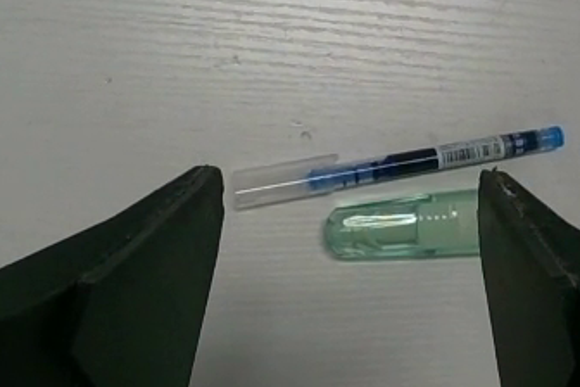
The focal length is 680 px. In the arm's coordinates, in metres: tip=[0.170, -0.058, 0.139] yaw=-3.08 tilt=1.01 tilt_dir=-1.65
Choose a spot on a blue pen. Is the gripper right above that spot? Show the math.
Blue pen: pixel (318, 177)
Spot straight below the gripper: (294, 183)
Error right in the image: about 0.010 m
Error up in the image: about 0.002 m
Image right, in the arm's axes = (cos(yaw), sin(yaw)) = (cos(-3.08), sin(-3.08)) = (-0.998, -0.062)
Image up, in the arm's axes = (-sin(yaw), cos(yaw)) = (0.062, -0.998)
Move = error right * image right + error up * image up = 0.010 * (-0.998, -0.062) + 0.002 * (0.062, -0.998) = (-0.010, -0.003) m
New position = tip + move = (0.170, -0.058) + (-0.010, -0.003) = (0.160, -0.061) m
Distance to move = sqrt((-0.010)^2 + (-0.003)^2) = 0.010 m
Lined up (within 0.02 m)? 0.010 < 0.02, so yes
